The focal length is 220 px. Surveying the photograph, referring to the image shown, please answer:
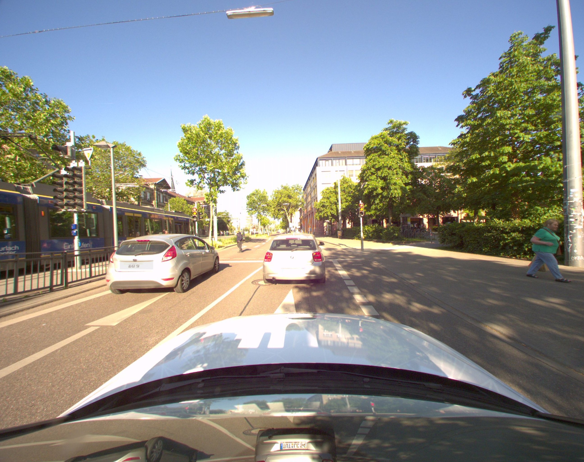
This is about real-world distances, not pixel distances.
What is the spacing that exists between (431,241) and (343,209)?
19.6m

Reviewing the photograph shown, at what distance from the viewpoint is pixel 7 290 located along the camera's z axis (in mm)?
5428

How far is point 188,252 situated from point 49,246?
7612 mm

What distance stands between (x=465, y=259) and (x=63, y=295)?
42.4ft

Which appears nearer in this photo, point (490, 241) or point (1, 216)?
point (1, 216)

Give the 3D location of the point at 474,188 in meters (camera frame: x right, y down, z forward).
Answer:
(9.80, -2.24, 12.03)

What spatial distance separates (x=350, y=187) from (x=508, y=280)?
31938 millimetres

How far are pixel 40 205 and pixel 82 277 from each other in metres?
4.31

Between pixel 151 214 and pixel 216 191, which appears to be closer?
pixel 151 214

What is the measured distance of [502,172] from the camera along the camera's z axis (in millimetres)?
9621

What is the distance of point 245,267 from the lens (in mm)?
8809

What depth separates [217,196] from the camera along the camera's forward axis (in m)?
20.7

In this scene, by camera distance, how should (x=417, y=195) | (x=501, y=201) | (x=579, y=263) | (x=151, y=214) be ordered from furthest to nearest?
(x=417, y=195), (x=151, y=214), (x=501, y=201), (x=579, y=263)

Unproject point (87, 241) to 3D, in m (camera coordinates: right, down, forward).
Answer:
(-9.94, 0.54, 10.43)

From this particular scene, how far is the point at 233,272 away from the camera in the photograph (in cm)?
786

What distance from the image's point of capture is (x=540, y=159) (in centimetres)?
942

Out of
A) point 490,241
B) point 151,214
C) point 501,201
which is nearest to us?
point 490,241

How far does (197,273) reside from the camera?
6324mm

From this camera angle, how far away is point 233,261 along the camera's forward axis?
11.0m

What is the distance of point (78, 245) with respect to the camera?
1000 cm

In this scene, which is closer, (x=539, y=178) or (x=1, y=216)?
(x=1, y=216)

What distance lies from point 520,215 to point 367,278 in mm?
10288

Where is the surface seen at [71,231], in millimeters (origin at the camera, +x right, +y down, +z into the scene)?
(-8760, 77, 8536)
